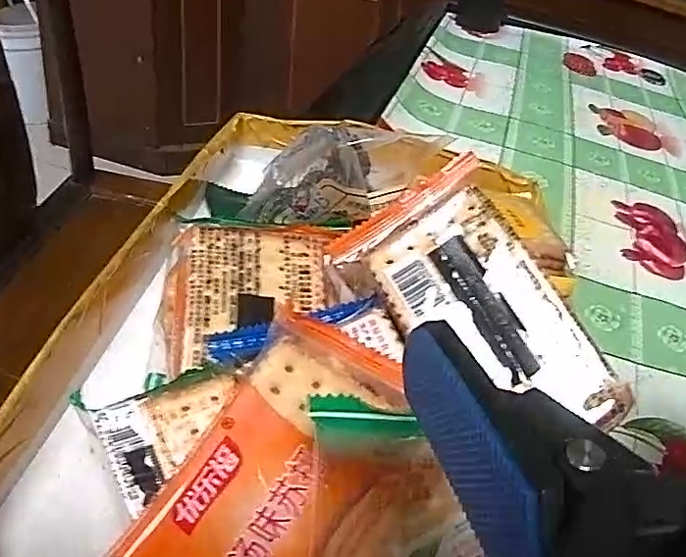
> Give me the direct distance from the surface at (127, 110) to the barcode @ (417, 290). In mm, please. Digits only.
1542
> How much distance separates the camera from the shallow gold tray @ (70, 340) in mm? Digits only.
196
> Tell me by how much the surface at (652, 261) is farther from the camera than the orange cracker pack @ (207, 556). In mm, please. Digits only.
229
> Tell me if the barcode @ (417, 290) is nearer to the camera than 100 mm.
nope
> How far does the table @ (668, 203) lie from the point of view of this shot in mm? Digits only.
430
